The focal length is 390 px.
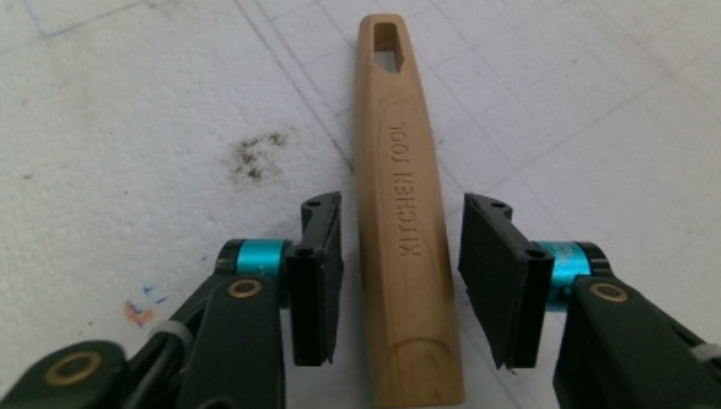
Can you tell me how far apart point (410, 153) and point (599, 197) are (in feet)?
0.246

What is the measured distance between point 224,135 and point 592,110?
0.427 feet

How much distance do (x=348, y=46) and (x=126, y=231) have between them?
0.097m

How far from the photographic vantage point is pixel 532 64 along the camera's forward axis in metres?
0.144

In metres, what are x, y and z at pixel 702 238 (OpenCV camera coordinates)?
(0.111, 0.011, 0.122)

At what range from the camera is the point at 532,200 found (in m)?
0.124

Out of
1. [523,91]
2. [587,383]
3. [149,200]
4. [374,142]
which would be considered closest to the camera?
[587,383]

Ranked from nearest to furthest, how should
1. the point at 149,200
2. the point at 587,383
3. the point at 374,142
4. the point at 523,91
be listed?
the point at 587,383 < the point at 374,142 < the point at 149,200 < the point at 523,91

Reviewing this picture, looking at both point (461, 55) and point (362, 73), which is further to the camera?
point (461, 55)

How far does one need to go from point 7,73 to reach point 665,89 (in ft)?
0.770

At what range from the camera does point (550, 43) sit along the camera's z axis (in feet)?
0.487

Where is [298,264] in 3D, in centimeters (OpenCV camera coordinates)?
(-1.1, 1.1, 7.0)

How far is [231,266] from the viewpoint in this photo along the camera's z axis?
0.076m

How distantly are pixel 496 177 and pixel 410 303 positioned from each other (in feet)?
0.216

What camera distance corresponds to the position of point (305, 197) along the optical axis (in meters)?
0.120

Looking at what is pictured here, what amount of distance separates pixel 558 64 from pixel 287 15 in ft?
0.343

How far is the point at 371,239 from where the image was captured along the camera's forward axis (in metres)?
0.086

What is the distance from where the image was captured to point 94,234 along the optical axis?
113 millimetres

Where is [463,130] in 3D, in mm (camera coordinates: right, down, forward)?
(35, -26, 132)

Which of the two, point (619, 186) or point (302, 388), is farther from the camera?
point (619, 186)

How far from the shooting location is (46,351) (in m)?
0.101

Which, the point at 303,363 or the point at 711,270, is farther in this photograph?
the point at 711,270

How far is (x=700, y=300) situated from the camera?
0.115 meters
